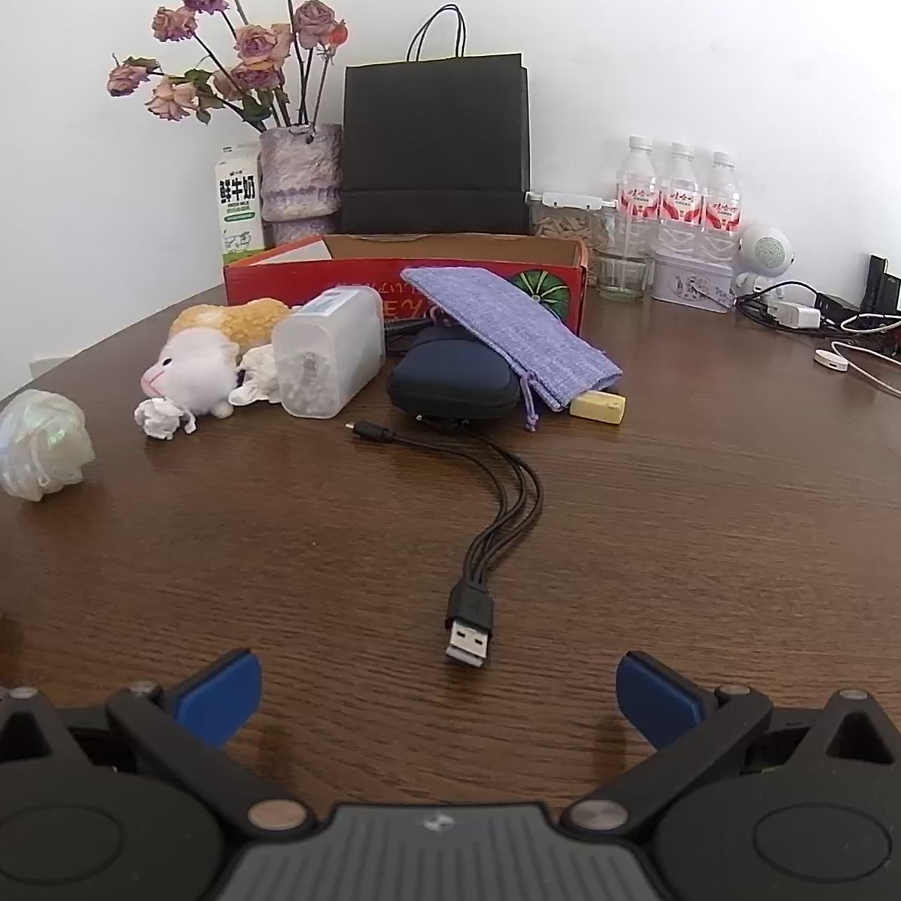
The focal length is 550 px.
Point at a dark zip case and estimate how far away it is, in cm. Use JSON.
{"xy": [454, 380], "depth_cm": 28.5}
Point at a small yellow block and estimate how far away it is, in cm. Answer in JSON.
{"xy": [598, 405], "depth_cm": 31.3}
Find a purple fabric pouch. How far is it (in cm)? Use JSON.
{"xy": [505, 329], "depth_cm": 32.8}
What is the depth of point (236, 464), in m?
0.281
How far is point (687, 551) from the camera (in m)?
0.218
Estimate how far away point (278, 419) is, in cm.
32.4
